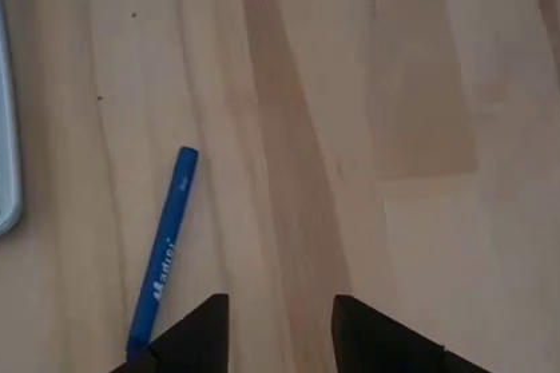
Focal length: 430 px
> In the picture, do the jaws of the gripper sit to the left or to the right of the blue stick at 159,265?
Right
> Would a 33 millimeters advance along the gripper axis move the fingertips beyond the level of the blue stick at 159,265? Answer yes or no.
No
